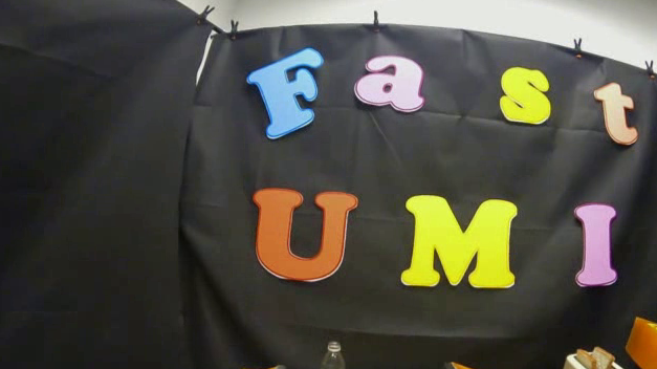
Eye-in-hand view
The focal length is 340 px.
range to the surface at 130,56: 78.6 cm
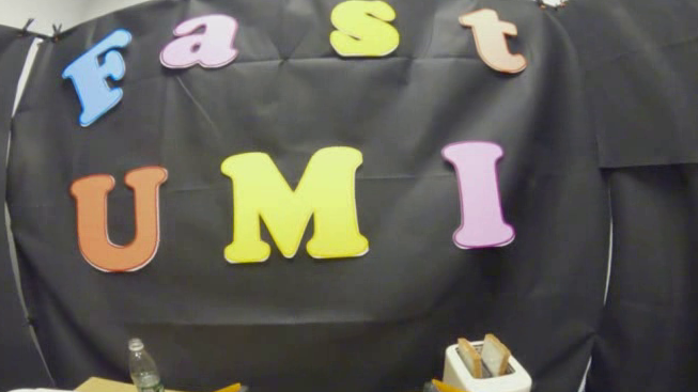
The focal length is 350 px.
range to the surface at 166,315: 74.8 cm
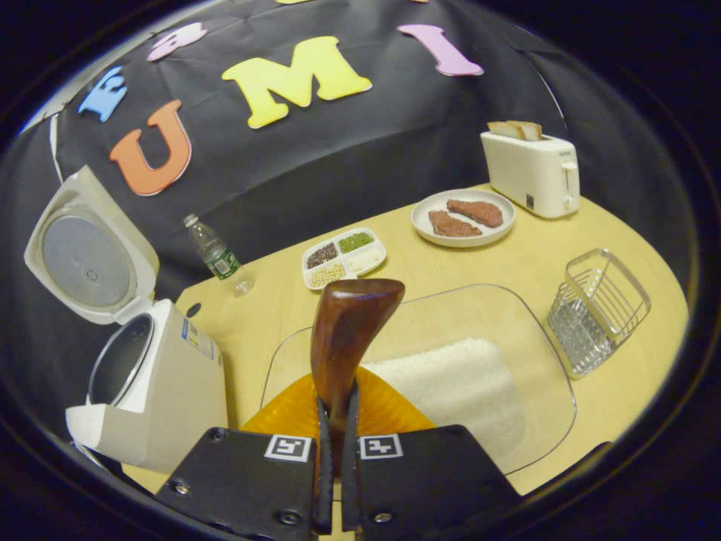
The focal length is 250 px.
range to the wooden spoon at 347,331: 8.9 cm
